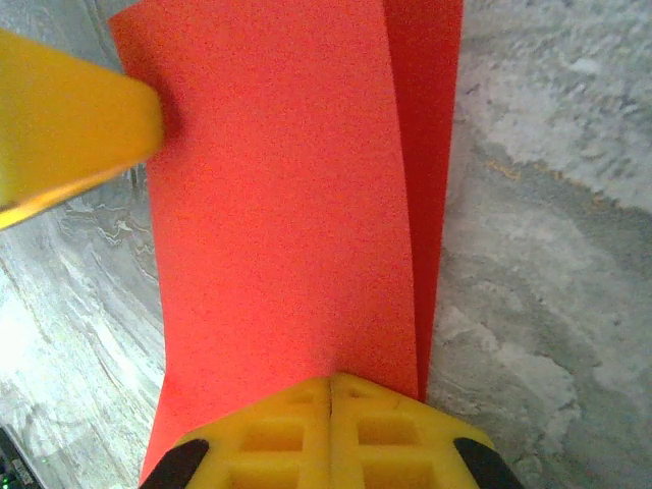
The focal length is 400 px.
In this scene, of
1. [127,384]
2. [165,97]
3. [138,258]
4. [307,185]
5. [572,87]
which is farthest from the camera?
[127,384]

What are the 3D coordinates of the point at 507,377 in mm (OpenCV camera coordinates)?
(31, 23, 69)

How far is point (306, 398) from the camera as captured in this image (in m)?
0.079

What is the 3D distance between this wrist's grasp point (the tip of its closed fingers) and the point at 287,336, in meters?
0.017

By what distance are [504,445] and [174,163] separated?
10.2 cm

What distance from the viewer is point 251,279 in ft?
0.333

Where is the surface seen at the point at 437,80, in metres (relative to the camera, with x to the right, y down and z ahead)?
(0.018, -0.027, 0.064)

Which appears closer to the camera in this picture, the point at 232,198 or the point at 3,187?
the point at 3,187

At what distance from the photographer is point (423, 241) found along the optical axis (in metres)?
0.071

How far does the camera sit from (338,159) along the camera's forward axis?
7.7cm

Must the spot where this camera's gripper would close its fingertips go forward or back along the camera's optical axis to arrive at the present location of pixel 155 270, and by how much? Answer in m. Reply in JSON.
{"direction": "forward", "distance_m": 0.049}

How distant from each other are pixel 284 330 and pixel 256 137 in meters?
0.047

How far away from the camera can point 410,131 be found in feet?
0.222

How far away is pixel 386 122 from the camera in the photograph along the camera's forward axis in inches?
2.74

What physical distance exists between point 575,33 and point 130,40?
0.107m

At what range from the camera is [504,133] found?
0.202ft

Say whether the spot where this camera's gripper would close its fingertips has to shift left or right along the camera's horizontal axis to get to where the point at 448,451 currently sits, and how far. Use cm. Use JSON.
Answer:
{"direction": "right", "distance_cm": 1.7}

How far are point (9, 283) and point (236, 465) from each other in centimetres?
31.8

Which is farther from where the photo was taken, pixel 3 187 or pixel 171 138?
pixel 171 138

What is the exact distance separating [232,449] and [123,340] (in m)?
0.133

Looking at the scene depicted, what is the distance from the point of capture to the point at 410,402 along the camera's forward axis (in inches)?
2.96

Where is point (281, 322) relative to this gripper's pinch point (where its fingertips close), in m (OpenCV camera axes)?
(-0.012, -0.016, 0.005)

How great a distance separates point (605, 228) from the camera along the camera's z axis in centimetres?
5.6

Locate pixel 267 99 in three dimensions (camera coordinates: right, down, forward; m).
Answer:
(-0.013, -0.031, 0.084)

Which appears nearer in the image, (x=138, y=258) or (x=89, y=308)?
(x=138, y=258)

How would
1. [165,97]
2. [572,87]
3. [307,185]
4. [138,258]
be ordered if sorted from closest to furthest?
1. [572,87]
2. [307,185]
3. [165,97]
4. [138,258]

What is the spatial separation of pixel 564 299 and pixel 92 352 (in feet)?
0.712
